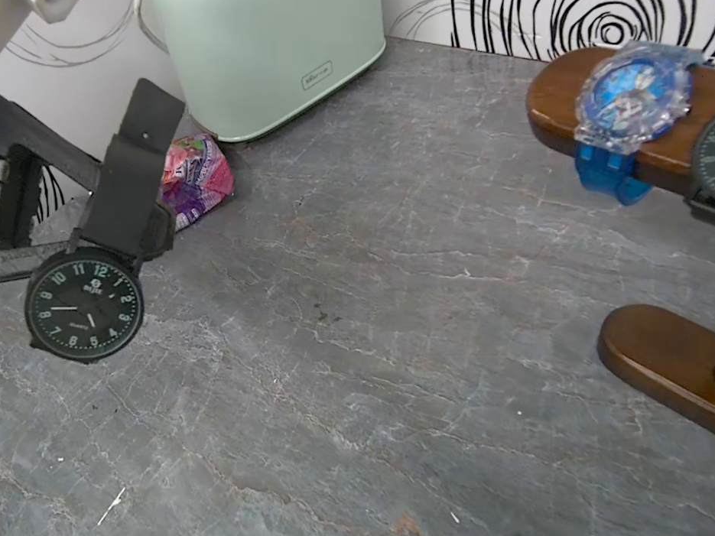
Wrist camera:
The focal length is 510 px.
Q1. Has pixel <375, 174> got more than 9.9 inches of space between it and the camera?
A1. Yes

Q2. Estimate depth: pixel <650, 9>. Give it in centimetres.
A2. That's 53 centimetres.

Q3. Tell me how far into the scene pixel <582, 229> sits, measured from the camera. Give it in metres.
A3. 0.42 metres from the camera.

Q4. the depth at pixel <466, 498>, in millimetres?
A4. 299 millimetres.

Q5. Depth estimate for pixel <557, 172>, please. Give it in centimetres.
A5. I'd estimate 46 centimetres.

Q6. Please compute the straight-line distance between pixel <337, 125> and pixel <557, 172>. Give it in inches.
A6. 8 inches

